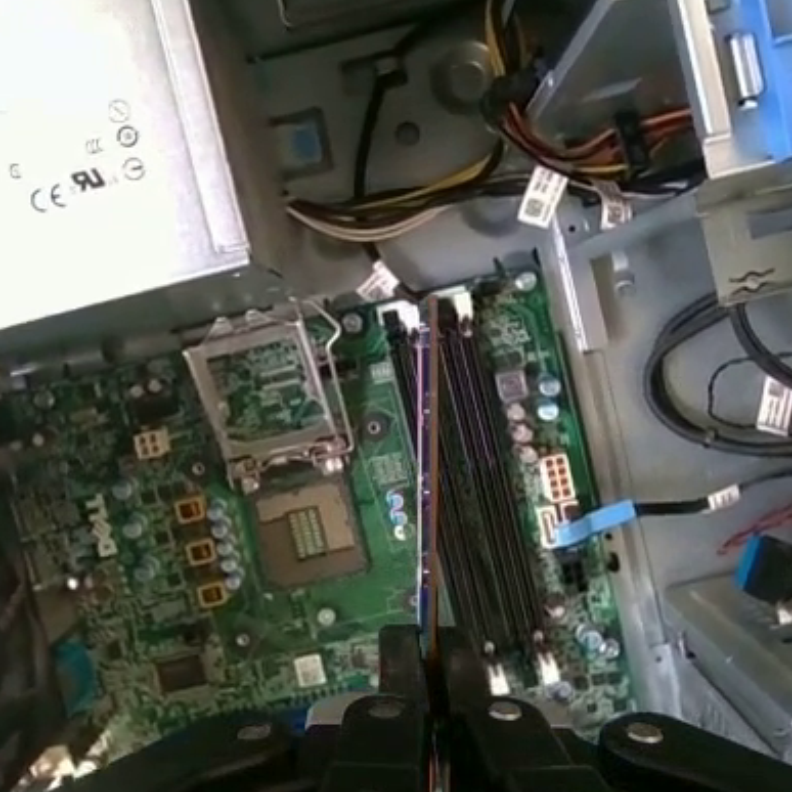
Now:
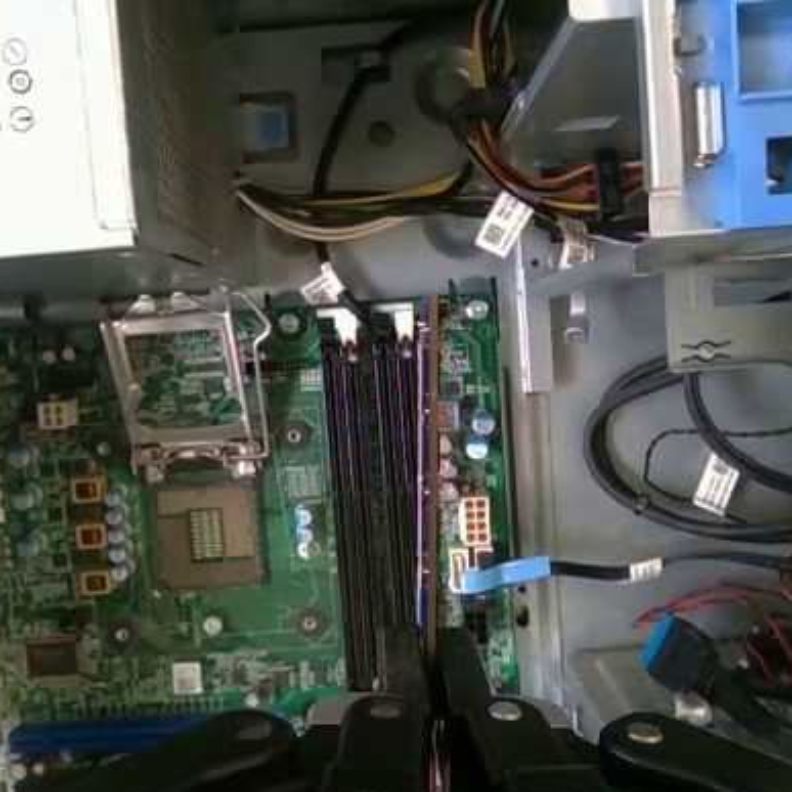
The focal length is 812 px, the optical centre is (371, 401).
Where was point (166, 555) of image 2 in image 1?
[272, 558]
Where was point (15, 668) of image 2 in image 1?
[148, 687]
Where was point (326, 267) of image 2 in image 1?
[378, 265]
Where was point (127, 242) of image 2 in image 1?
[244, 262]
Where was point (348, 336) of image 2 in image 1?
[413, 325]
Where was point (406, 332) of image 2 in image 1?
[466, 312]
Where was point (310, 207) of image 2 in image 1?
[355, 212]
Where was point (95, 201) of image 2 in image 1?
[208, 231]
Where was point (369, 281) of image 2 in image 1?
[419, 271]
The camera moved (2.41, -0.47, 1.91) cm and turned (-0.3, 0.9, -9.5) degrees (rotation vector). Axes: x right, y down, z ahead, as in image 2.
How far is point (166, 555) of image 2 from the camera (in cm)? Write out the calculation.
Same point in image 1: (272, 558)
Lens distortion: small
With the camera's turn undone = (272, 558) rotated by (0.3, -0.9, 9.5) degrees = (235, 534)
Parallax in x = 235 - 166 = 69 px
Pixels from centre = 235 - 371 = -136 px
Depth = (focal length × move right - pixels from centre × move ahead) / parallax = (812 × 2.41 - (-136) × 1.91) / 69 = (1956.92 - (-259.76)) / 69 = 2216.68 / 69 = 32.1 cm
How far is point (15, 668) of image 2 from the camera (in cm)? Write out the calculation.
Same point in image 1: (148, 687)
Lens distortion: small
With the camera's turn undone = (148, 687) rotated by (0.3, -0.9, 9.5) degrees = (91, 642)
Parallax in x = 91 - 15 = 76 px
Pixels from centre = 91 - 371 = -280 px
Depth = (focal length × move right - pixels from centre × move ahead) / parallax = (812 × 2.41 - (-280) × 1.91) / 76 = (1956.92 - (-534.8)) / 76 = 2491.72 / 76 = 32.8 cm
